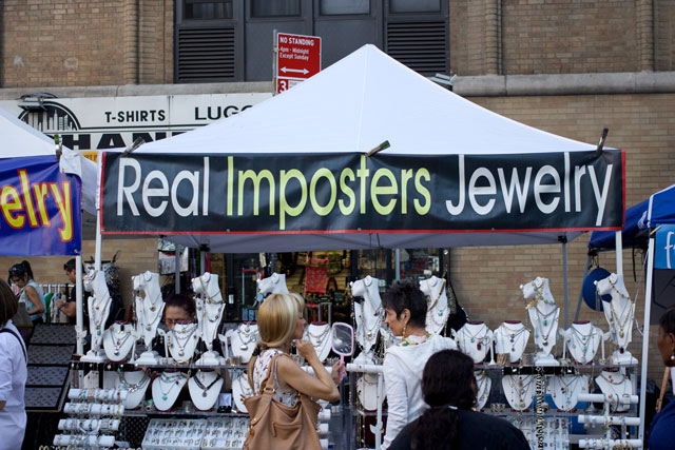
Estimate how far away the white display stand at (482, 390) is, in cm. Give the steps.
Opposite edges: (480, 370), (482, 409)
Real size ≈ 30.2 cm
Size in pixels = √((482 − 480)² + (409 − 370)²) = 39 px
Focal length ≈ 720 px
Depth = focal length × real size / size in pixels = 720 × 30.2 / 39 = 557.5 cm
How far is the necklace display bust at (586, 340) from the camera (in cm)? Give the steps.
Opposite edges: (584, 321), (584, 364)
Real size ≈ 32.7 cm
Size in pixels = 364 − 321 = 43 px
Depth = focal length × real size / size in pixels = 720 × 32.7 / 43 = 547.5 cm
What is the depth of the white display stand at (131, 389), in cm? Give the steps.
Opposite edges: (132, 371), (132, 409)
Real size ≈ 30.0 cm
Size in pixels = 409 − 371 = 38 px
Depth = focal length × real size / size in pixels = 720 × 30.0 / 38 = 568.4 cm
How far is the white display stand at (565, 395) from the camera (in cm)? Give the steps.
Opposite edges: (547, 389), (588, 389)
Real size ≈ 31.5 cm
Size in pixels = 588 − 547 = 41 px
Depth = focal length × real size / size in pixels = 720 × 31.5 / 41 = 553.2 cm
